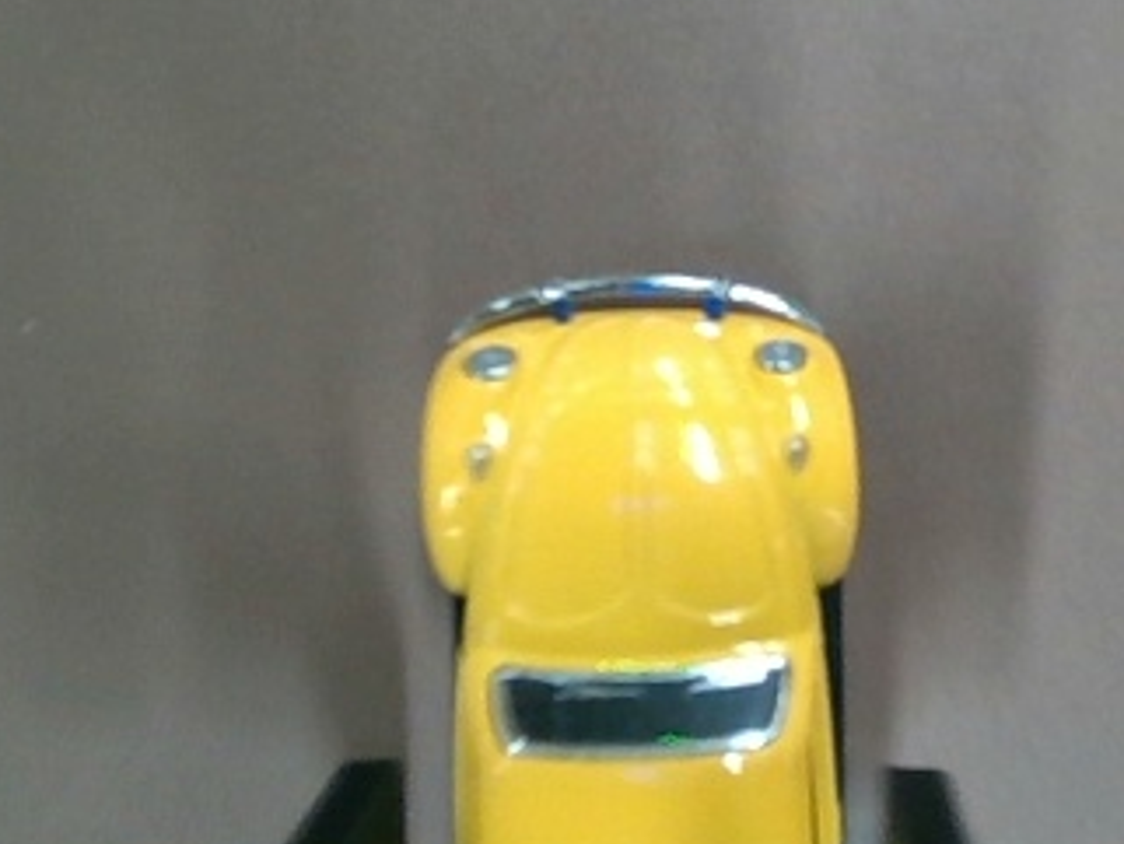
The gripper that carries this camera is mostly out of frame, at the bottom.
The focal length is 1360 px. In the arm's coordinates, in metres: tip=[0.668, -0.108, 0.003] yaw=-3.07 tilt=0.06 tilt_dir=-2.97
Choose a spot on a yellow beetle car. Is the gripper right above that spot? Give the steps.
Yellow beetle car: at (639, 439)
Where the gripper would land: (654, 834)
Gap right in the image ≈ 0.000 m
Gap up in the image ≈ 0.054 m
Image right, in the arm's axes = (cos(yaw), sin(yaw)) = (cos(-3.07), sin(-3.07)) = (-0.997, -0.072)
Image up, in the arm's axes = (-sin(yaw), cos(yaw)) = (0.072, -0.997)
Move = gap right × image right + gap up × image up = 0.000 × (-0.997, -0.072) + 0.054 × (0.072, -0.997) = (0.004, -0.054) m
New position = tip + move = (0.668, -0.108) + (0.004, -0.054) = (0.672, -0.162) m
Distance to move = √(0.004² + (-0.054)²) = 0.054 m
Lined up (within 0.02 m)? 0.054 ≥ 0.02, so no
